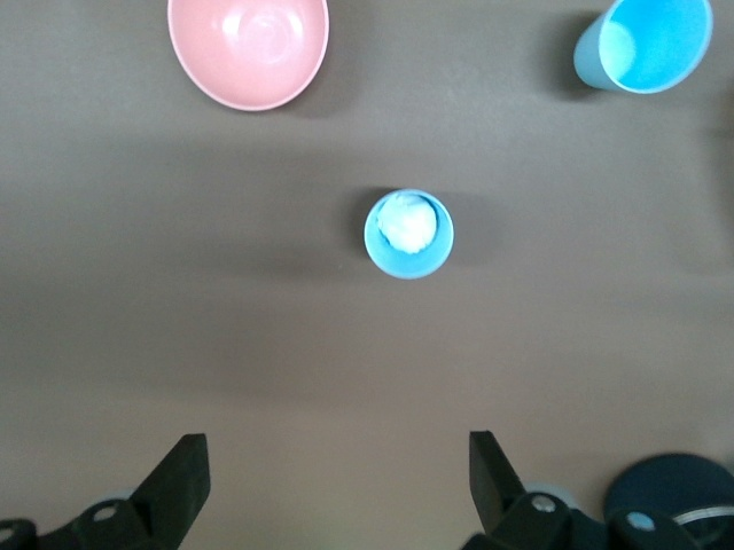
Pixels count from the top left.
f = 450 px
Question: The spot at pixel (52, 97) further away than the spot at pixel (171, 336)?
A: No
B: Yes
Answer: A

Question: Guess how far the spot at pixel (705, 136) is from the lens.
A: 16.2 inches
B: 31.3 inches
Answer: A

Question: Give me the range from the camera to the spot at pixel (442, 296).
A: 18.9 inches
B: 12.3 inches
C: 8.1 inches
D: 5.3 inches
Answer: A

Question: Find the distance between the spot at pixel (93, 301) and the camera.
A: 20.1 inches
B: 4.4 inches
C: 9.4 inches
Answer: A

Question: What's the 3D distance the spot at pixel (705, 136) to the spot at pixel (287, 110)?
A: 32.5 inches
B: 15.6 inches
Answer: B

